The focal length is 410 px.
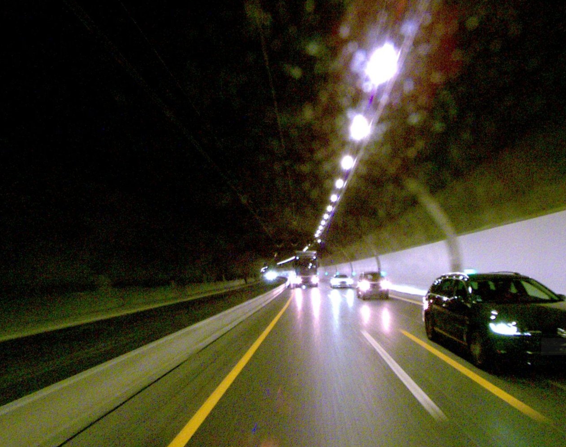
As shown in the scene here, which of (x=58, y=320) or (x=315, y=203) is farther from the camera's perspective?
(x=315, y=203)

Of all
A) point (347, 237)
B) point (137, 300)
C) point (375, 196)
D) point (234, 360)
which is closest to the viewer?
point (234, 360)

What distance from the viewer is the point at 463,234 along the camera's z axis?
17266 mm

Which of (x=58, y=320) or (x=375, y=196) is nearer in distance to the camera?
(x=58, y=320)

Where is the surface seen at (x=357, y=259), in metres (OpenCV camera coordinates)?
(10.07, 4.81, 53.08)

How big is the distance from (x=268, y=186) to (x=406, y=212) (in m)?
11.0

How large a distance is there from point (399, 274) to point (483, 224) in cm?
1652

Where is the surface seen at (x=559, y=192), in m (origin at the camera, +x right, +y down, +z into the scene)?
(7.16, -0.81, 10.13)

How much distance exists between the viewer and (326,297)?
81.4 feet

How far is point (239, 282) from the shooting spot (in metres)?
58.7

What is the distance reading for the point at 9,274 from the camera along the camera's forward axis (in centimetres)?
1388

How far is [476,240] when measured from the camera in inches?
635

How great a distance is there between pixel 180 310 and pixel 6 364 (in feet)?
37.9

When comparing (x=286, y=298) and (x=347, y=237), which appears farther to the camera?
(x=347, y=237)

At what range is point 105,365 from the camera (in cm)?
793

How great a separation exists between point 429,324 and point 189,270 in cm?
2790

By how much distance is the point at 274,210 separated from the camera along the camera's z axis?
4218cm

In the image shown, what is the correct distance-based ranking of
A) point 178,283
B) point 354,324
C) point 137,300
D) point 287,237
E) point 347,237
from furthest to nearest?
point 287,237 → point 347,237 → point 178,283 → point 137,300 → point 354,324

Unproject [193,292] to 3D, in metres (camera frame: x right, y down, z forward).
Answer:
(-7.19, 5.71, 33.53)

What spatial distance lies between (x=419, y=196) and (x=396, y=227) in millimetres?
7787

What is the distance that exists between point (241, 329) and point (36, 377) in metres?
5.98

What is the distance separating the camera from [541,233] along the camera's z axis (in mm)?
11521

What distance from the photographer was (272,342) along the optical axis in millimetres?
9687
